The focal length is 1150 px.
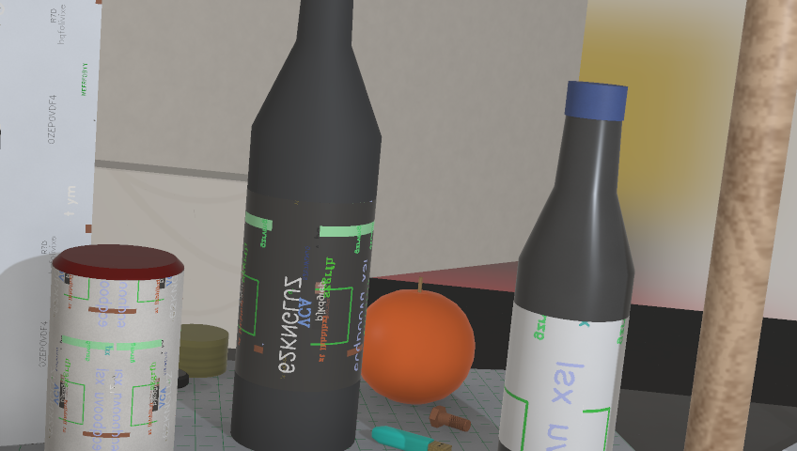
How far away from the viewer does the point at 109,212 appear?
294.9cm

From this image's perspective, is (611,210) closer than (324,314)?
Yes

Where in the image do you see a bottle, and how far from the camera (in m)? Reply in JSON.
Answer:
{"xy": [572, 291], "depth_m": 0.570}

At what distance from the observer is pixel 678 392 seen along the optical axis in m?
3.897

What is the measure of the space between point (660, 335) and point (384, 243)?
1314 millimetres

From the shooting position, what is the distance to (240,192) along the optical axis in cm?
292.1

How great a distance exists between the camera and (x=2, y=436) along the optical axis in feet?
2.107

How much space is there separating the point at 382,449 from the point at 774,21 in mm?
342

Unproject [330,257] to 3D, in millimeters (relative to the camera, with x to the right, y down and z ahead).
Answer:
(-38, 18, 650)

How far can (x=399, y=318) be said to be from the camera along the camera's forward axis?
751 millimetres

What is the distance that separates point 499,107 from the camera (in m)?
5.593

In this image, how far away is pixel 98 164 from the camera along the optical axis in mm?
2975

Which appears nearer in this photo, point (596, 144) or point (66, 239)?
point (596, 144)

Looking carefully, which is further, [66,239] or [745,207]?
[66,239]

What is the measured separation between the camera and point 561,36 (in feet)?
19.066

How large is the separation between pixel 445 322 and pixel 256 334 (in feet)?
0.473

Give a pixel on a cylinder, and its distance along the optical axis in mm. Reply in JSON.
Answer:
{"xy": [203, 350], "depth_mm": 792}

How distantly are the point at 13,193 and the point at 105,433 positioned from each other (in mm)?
143

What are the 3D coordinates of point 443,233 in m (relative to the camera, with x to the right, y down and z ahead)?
(0.212, 0.038, 5.487)
